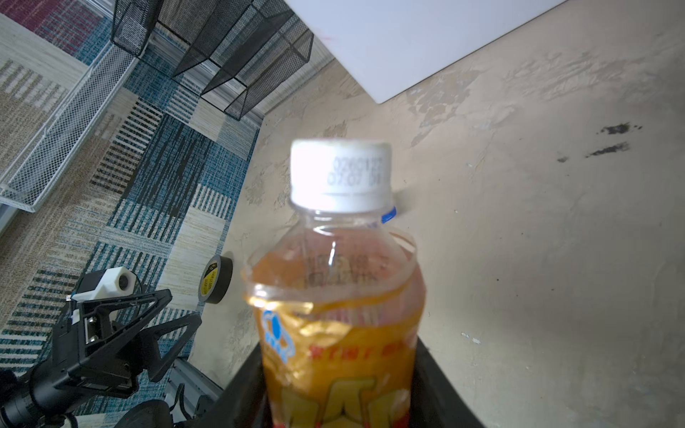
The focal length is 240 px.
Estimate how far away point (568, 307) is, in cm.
18.0
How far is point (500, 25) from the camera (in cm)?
28.3
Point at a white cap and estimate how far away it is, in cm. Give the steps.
Position in the image: (339, 170)
Edges: (290, 176), (390, 176)
Apparent size = 390 - 290 = 100 px
Real size ~ 2.8 cm
Distance from the camera = focal length * real size / apparent size = 240 * 2.8 / 100 = 6.7 cm
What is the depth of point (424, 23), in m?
0.29
